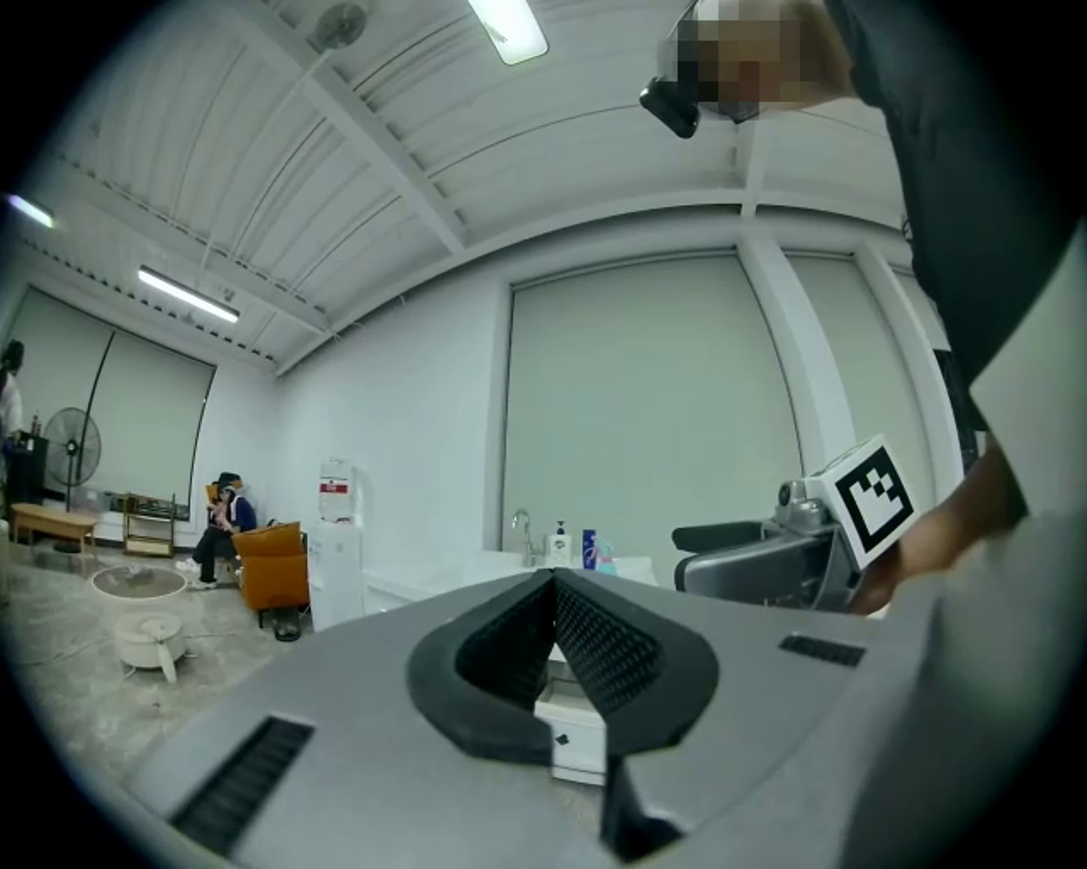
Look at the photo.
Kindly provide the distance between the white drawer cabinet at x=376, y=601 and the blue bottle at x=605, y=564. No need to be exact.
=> 798 millimeters
